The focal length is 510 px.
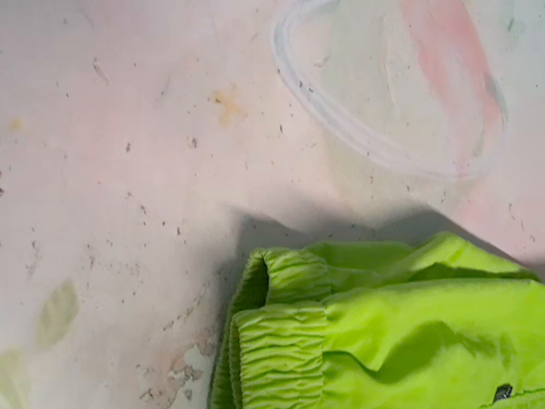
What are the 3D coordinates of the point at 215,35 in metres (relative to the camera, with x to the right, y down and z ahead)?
(-0.032, -0.081, 0.274)

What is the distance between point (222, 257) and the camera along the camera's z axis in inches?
10.99

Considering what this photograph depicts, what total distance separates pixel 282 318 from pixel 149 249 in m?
0.073

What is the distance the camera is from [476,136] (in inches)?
17.95

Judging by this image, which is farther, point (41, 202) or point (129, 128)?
point (129, 128)

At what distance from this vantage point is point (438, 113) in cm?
41.6

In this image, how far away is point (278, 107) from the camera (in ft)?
1.003

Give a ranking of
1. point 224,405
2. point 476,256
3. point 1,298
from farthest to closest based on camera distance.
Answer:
1. point 476,256
2. point 224,405
3. point 1,298

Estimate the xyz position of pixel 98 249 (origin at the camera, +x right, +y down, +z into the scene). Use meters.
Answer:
(-0.082, 0.021, 0.231)

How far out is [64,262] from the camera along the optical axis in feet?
0.721

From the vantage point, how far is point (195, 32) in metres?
0.266

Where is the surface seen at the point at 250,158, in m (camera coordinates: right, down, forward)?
(-0.015, -0.022, 0.292)

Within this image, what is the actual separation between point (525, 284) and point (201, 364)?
239 millimetres

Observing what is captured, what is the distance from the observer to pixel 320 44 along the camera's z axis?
0.328 metres

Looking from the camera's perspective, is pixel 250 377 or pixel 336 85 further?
pixel 336 85

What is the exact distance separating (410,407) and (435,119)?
0.200 m

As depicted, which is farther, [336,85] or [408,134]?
[408,134]

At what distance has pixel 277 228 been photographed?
30.6 centimetres

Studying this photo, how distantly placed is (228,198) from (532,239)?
37.6 cm

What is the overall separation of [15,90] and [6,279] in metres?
0.073

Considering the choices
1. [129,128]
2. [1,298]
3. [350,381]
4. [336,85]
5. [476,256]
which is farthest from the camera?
[476,256]

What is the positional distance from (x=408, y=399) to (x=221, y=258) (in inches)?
5.86

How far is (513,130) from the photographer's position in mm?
499
